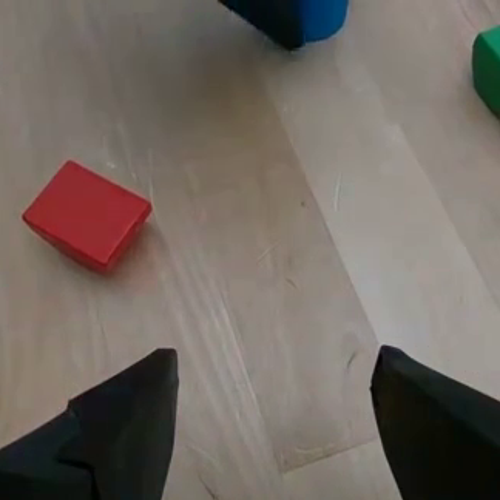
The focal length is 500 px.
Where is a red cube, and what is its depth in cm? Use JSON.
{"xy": [85, 215], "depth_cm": 18.2}
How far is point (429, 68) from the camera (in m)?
0.224
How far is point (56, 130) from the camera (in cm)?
22.3
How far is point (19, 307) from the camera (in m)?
0.192
